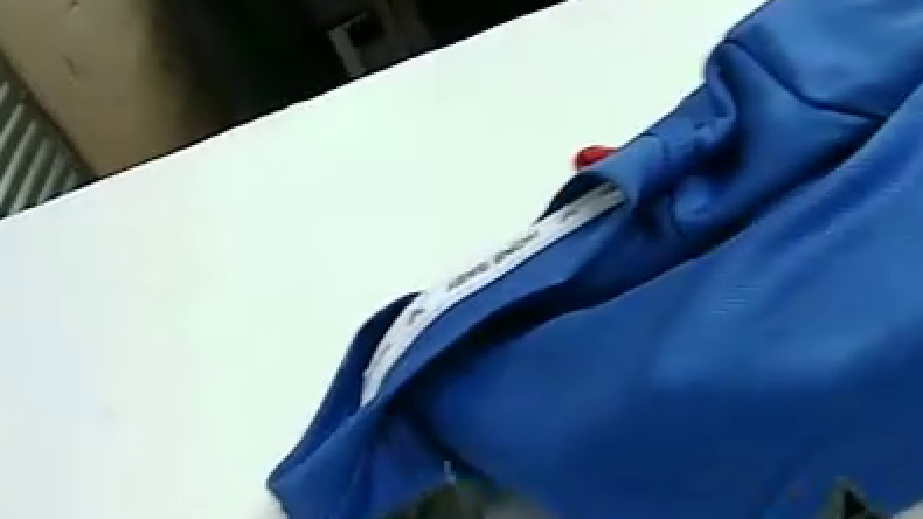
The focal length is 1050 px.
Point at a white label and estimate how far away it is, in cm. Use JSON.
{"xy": [601, 199], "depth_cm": 26.1}
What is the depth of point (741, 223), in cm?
24.2
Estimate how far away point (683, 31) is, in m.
0.40
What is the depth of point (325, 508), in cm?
26.1
